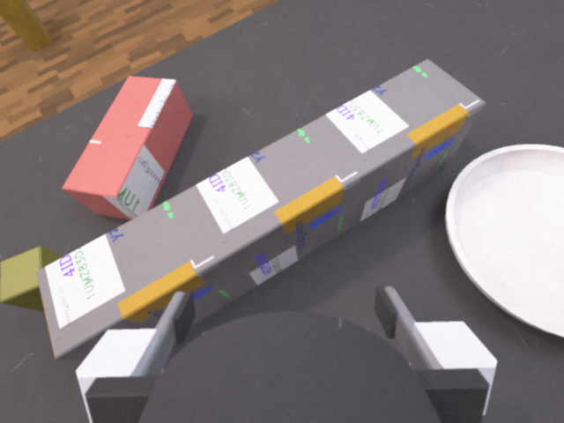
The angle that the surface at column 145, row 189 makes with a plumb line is 0 deg.
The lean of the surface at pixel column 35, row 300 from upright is 0 deg.
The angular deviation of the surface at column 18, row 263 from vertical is 90 deg.
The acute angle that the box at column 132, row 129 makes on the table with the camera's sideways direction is 77 deg.
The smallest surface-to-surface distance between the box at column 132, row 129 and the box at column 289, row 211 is 4 centimeters.
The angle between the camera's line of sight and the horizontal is 63 deg.
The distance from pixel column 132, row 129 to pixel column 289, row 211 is 14 centimeters.
